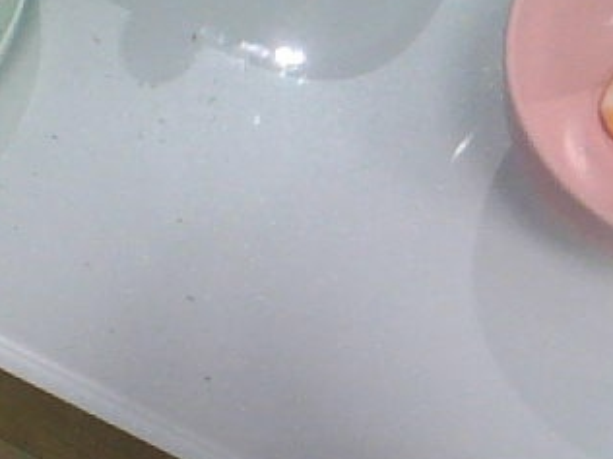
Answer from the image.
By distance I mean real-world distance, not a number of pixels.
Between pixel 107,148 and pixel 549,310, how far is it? 16.7 centimetres
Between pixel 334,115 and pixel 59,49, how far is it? 10.9 centimetres
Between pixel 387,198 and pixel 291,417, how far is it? 8.7 centimetres
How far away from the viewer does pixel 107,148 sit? 35.1 centimetres
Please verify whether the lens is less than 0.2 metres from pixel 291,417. nope
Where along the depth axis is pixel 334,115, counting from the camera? 36.1 centimetres
